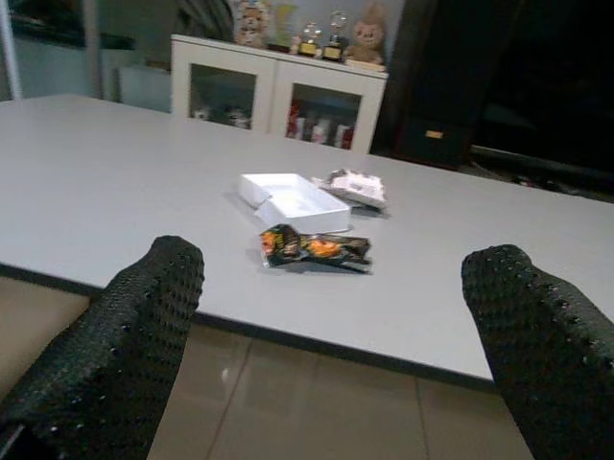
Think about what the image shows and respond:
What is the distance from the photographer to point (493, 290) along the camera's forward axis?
0.088m

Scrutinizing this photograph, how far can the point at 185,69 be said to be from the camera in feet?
4.104

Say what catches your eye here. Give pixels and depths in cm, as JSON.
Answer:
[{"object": "snack wrapper", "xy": [315, 248], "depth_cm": 40.1}]

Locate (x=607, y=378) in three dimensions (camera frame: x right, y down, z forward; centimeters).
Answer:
(4.5, 2.2, 5.8)

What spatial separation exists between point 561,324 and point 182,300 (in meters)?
0.076

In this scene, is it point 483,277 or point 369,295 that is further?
point 369,295

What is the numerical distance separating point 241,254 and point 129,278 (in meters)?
0.347

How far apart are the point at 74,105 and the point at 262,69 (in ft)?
1.883

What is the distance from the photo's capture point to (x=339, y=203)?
52.8cm

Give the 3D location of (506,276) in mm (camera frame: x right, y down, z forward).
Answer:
(44, 10, 84)

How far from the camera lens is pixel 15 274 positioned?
1.075ft

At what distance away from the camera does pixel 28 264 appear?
341 mm

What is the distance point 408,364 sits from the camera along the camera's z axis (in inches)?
12.25

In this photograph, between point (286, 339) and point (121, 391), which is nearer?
point (121, 391)

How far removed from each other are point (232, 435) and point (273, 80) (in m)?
1.037

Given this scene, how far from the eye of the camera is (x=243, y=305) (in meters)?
0.340

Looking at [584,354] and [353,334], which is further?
[353,334]

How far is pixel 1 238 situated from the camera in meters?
0.369
